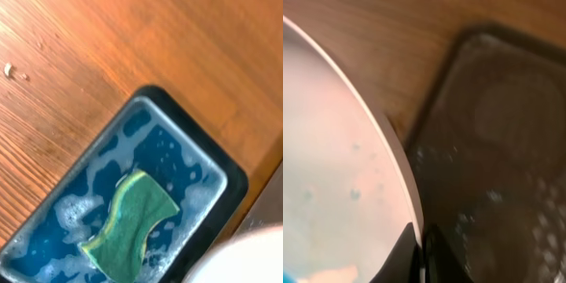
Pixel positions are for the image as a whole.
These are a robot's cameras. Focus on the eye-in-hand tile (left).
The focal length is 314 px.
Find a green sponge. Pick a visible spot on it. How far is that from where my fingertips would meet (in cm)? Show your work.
Where the fingertips would meet: at (146, 265), depth ~ 9.5 cm
Green sponge: at (129, 225), depth ~ 37.1 cm
Forward = object depth - fingertip depth = 37.1 - 9.5 = 27.6 cm
Right of the fingertips ~ -2.3 cm
Down from the fingertips ~ 5.0 cm
Distance = sqrt(forward**2 + right**2 + down**2) = sqrt(27.6**2 + (-2.3)**2 + 5.0**2) = 28.1 cm
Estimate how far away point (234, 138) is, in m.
0.43
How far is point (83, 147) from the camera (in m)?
0.36
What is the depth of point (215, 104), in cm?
41.6
